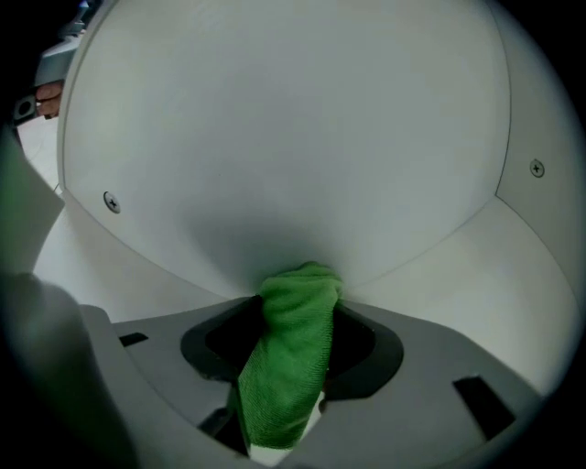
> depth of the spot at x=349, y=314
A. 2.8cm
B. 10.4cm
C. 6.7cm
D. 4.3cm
C
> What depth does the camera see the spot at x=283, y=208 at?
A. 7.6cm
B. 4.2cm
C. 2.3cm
A
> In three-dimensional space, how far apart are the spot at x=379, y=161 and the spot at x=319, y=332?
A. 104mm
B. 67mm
A
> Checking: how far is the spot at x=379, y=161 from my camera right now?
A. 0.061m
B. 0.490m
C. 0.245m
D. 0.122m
A
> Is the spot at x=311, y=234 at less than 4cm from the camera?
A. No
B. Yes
A
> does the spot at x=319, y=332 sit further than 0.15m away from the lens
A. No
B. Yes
A
